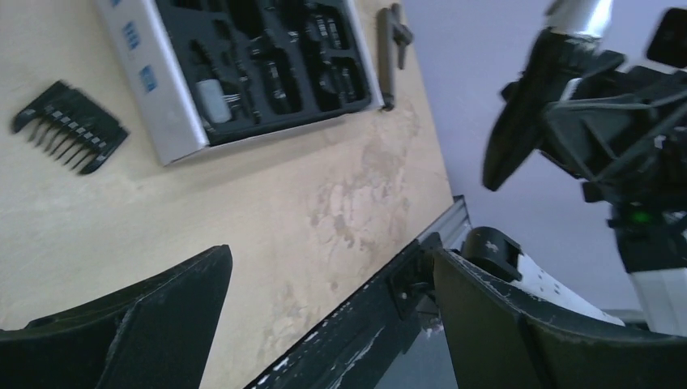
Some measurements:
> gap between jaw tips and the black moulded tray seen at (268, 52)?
roughly 24.4 cm
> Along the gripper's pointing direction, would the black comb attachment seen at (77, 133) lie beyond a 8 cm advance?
yes
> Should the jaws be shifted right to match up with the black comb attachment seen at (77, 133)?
no
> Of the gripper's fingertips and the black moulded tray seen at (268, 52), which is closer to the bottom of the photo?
the gripper's fingertips
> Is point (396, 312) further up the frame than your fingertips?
no
